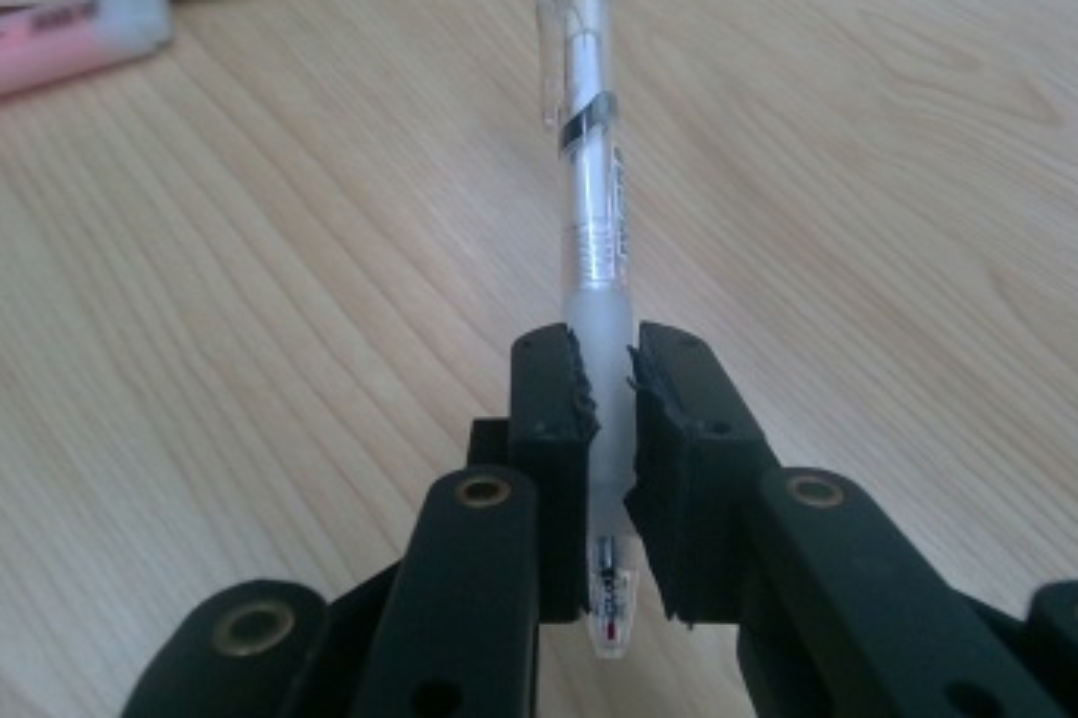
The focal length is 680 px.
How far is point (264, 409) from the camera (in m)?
0.169
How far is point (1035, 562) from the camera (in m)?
0.136
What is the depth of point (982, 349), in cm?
15.5
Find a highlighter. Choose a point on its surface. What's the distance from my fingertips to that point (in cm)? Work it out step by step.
Where the fingertips would meet: pixel (597, 380), depth ≈ 11.2 cm
Highlighter: pixel (76, 36), depth ≈ 21.6 cm
Forward = object depth - fingertip depth = 21.6 - 11.2 = 10.4 cm
Right of the fingertips ≈ -15.8 cm
Down from the fingertips ≈ -10.4 cm
Total distance = sqrt(forward^2 + right^2 + down^2) = sqrt(10.4^2 + (-15.8)^2 + (-10.4)^2) = 21.6 cm
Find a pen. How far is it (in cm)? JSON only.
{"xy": [581, 111], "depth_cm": 11.1}
